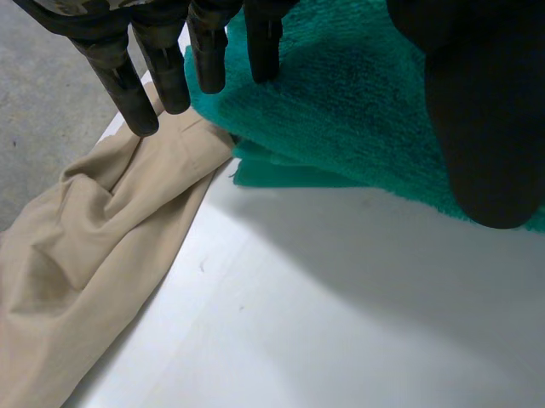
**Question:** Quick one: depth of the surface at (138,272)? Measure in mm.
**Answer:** ~223 mm.

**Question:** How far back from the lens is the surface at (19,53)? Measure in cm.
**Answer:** ~52.3 cm.

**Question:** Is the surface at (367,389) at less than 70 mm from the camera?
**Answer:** No.

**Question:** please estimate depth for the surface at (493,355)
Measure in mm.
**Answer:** ~102 mm.

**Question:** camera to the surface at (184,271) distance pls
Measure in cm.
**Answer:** ~21.9 cm.

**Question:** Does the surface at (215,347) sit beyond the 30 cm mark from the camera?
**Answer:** No.

